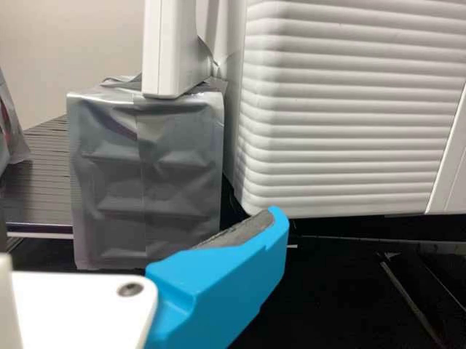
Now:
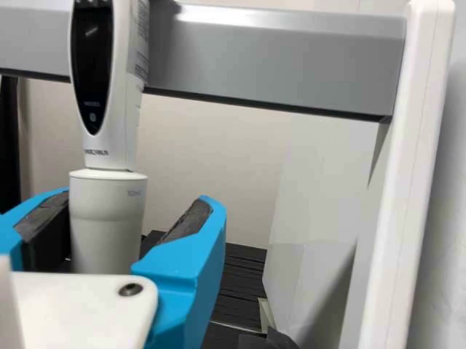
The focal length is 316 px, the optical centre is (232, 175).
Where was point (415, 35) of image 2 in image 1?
out of view
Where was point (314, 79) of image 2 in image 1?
out of view
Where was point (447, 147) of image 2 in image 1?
out of view
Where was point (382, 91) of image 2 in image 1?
out of view
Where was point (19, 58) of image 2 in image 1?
out of view
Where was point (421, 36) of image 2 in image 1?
out of view
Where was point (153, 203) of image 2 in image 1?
hidden
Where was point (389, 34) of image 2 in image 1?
out of view
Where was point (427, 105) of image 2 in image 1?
out of view
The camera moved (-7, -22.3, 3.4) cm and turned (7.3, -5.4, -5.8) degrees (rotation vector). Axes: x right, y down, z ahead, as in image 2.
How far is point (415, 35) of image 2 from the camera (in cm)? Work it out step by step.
Match in image 1: out of view, so can't triangulate
Depth by eye ≈ 15.0 cm
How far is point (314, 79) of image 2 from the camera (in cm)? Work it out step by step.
Match in image 1: out of view, so can't triangulate
Depth by eye ≈ 16.3 cm
